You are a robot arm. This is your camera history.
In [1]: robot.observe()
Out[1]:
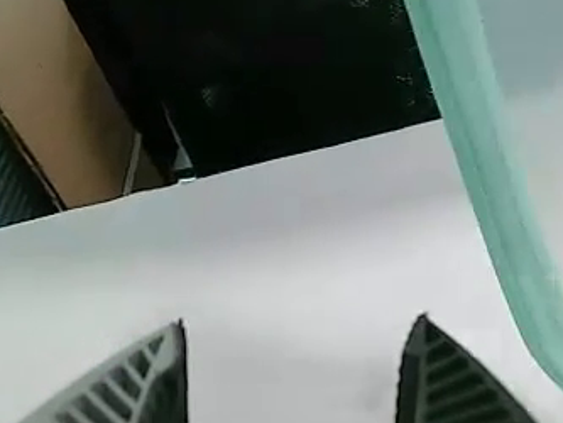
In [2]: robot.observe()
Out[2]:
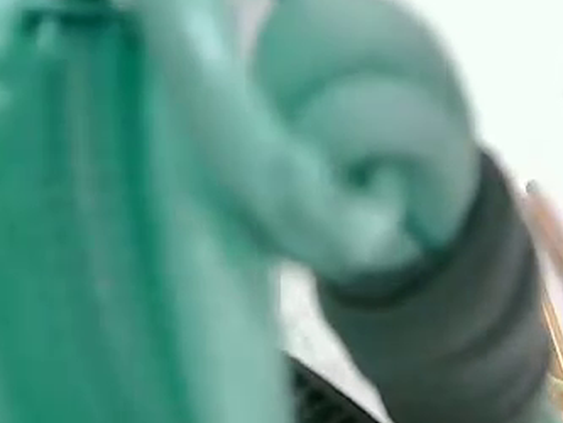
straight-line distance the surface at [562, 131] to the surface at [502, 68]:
6.4 cm
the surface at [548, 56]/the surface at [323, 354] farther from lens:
the surface at [548, 56]
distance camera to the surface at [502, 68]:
45.9 cm
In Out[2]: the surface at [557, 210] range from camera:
35.9 cm
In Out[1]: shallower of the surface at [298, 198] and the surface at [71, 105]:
the surface at [298, 198]
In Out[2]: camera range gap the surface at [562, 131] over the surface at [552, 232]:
6.2 cm
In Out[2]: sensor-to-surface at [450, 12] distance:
51.0 cm
